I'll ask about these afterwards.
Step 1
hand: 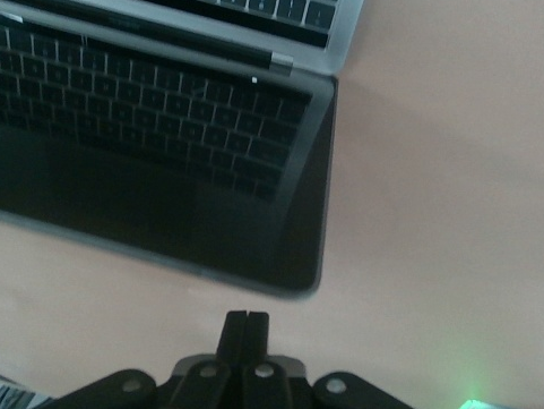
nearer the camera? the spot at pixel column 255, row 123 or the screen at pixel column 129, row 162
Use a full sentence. In the depth comparison of the spot at pixel column 255, row 123 and the screen at pixel column 129, row 162, the closer one is the screen at pixel column 129, row 162.
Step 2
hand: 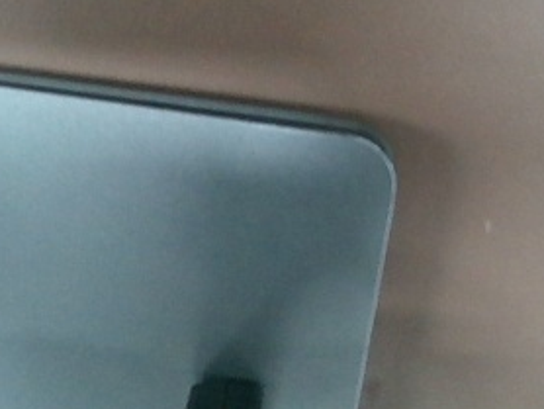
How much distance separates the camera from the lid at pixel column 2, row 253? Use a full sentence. The camera is separated from the lid at pixel column 2, row 253 by 6.3 in.
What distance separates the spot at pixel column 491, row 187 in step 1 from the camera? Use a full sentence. Measured from the camera, the spot at pixel column 491, row 187 in step 1 is 13.1 in away.
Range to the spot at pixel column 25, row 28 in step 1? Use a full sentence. The range from the camera to the spot at pixel column 25, row 28 in step 1 is 10.6 in.
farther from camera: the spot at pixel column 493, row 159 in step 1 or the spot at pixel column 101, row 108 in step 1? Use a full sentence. Between the spot at pixel column 493, row 159 in step 1 and the spot at pixel column 101, row 108 in step 1, the greater distance from the camera belongs to the spot at pixel column 493, row 159 in step 1.
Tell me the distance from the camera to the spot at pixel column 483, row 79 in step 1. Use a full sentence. Looking through the camera, the spot at pixel column 483, row 79 in step 1 is about 11.2 in away.
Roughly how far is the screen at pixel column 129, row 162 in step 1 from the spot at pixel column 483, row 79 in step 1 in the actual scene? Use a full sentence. The screen at pixel column 129, row 162 in step 1 and the spot at pixel column 483, row 79 in step 1 sit about 9.2 in from each other.
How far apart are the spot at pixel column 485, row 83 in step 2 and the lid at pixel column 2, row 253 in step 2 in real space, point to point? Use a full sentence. The distance separating the spot at pixel column 485, row 83 in step 2 and the lid at pixel column 2, row 253 in step 2 is roughly 4.1 in.
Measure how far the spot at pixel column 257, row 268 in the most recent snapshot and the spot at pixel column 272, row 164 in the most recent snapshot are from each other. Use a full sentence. From the spot at pixel column 257, row 268 in the most recent snapshot to the spot at pixel column 272, row 164 in the most recent snapshot it is 0.9 in.
